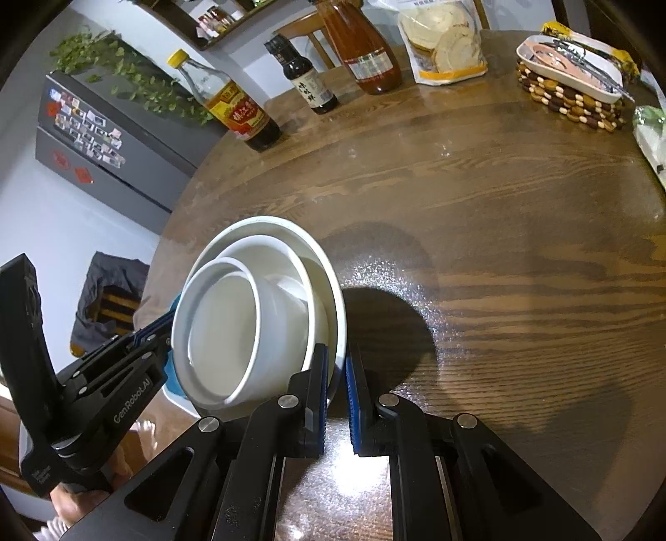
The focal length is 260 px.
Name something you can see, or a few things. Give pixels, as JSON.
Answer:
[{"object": "trailing green plant", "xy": [125, 75]}, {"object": "beaded trivet", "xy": [571, 102]}, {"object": "dish", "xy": [601, 94]}, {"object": "grey fridge", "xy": [109, 138]}]

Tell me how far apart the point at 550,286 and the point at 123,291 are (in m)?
1.234

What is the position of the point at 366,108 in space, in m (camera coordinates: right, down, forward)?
(0.051, -0.247, 0.297)

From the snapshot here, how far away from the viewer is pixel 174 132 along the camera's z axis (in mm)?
956

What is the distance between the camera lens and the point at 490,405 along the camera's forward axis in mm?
125

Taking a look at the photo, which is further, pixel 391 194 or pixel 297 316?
pixel 391 194

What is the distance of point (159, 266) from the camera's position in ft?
1.552

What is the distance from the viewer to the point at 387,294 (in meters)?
0.190

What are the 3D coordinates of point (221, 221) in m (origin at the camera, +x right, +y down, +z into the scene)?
(-0.174, -0.100, 0.372)

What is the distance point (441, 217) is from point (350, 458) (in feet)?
0.651

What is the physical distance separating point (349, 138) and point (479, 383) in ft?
0.984

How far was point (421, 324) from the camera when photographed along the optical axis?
16.9cm

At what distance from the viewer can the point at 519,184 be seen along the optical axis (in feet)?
0.523

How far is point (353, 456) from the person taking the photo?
15.5 centimetres

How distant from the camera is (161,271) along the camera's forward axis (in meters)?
0.450

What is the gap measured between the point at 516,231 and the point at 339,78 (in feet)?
1.490

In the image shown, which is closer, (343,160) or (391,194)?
(391,194)

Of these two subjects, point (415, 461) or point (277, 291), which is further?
point (277, 291)
